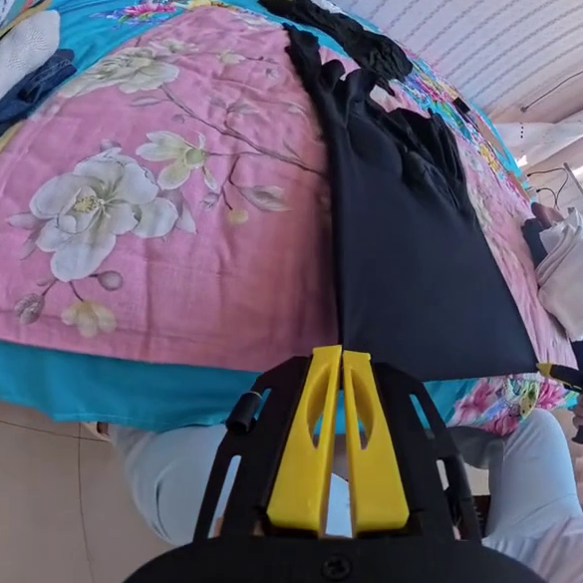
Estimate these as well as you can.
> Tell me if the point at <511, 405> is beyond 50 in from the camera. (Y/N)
N.
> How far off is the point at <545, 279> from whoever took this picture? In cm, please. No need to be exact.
75 cm.
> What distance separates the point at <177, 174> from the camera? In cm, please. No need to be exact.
31 cm.
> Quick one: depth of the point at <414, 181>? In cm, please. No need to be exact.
50 cm.
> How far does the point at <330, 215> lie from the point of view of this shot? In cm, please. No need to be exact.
39 cm.
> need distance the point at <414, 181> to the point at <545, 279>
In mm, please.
728 mm.
